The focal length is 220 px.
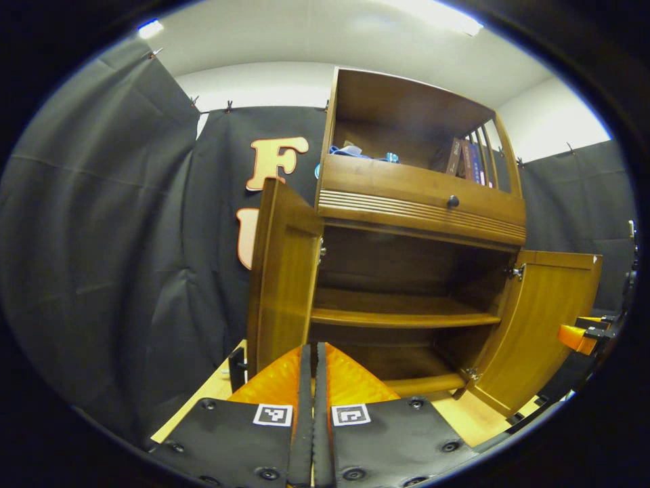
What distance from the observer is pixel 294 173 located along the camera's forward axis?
37.36 inches

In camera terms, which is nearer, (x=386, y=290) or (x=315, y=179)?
(x=386, y=290)

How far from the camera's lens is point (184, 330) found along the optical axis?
2.661ft

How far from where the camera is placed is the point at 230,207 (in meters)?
0.953

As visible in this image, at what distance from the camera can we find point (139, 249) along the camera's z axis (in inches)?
24.19

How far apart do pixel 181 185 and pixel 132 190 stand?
31.8cm

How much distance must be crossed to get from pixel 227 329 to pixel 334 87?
4.141 ft

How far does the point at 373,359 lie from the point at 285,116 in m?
1.356

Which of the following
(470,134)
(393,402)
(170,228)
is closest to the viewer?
(393,402)

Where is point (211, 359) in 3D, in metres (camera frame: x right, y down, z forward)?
(-0.609, 0.718, 0.906)

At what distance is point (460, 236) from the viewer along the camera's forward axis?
0.425 m

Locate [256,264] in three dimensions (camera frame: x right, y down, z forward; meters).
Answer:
(-0.050, 0.017, 0.153)

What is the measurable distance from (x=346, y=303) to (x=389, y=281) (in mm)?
271

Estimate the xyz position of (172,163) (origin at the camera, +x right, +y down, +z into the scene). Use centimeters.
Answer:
(-70.6, -43.2, 76.3)

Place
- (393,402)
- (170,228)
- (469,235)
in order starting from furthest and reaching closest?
1. (170,228)
2. (469,235)
3. (393,402)

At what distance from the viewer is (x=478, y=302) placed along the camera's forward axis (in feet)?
1.866

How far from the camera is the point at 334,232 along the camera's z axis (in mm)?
762

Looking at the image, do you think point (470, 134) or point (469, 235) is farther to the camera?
point (470, 134)

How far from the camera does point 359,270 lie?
2.503ft

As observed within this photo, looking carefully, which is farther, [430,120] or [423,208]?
[430,120]

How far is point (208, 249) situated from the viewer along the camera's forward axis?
943 mm

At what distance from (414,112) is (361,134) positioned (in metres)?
0.259

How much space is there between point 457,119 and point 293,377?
39.49 inches
